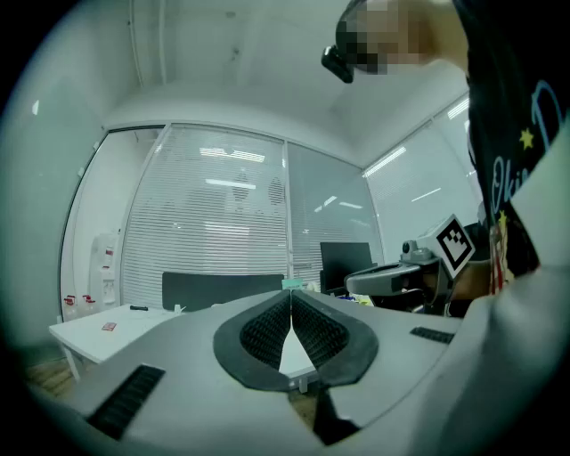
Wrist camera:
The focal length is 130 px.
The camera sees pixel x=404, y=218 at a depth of 122.0 cm.
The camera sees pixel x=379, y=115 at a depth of 134.9 cm.
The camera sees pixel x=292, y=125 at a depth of 142.3 cm.
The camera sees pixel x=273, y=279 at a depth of 87.4 cm.
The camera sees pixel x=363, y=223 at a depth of 141.2 cm.
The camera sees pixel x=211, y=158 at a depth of 100.2 cm.
